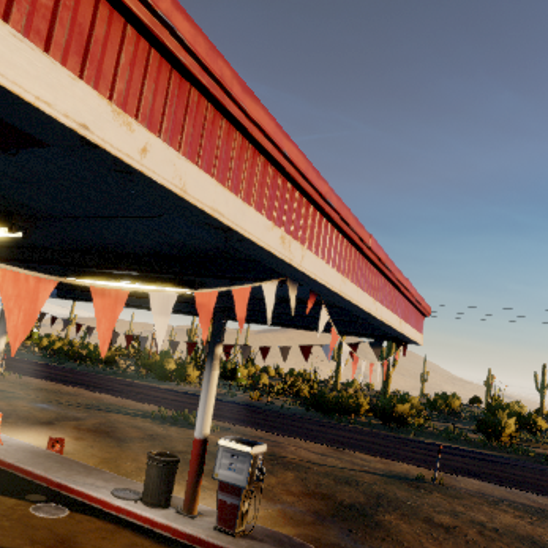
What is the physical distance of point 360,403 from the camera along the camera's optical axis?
104ft

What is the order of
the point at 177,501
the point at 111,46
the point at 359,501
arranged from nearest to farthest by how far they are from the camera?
the point at 111,46
the point at 177,501
the point at 359,501

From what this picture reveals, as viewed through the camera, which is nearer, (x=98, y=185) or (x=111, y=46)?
(x=111, y=46)

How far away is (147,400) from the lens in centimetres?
2377

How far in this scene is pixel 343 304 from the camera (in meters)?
5.94

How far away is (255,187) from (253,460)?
6.63 meters

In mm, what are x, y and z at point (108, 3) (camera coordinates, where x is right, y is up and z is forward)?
(-693, 1120, 2003)

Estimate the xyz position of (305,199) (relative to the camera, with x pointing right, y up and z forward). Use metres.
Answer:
(0.23, 0.62, 4.23)

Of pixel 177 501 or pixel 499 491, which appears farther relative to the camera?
pixel 499 491

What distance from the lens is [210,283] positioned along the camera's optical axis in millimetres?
8221

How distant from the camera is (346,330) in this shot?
11201mm

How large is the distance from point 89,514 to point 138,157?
8636 millimetres

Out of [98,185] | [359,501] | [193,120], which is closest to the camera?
[193,120]

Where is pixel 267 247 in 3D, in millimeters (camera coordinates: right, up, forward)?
(-68, 192, 3557)

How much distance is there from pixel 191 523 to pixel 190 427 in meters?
9.89

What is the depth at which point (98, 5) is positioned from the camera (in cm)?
195

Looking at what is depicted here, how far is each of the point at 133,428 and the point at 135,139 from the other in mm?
16073

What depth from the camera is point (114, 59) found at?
81.0 inches

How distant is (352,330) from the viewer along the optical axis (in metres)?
11.2

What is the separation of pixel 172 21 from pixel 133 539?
8272mm

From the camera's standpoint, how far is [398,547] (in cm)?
1017

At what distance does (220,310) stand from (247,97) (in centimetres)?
713

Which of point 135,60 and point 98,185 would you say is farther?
point 98,185
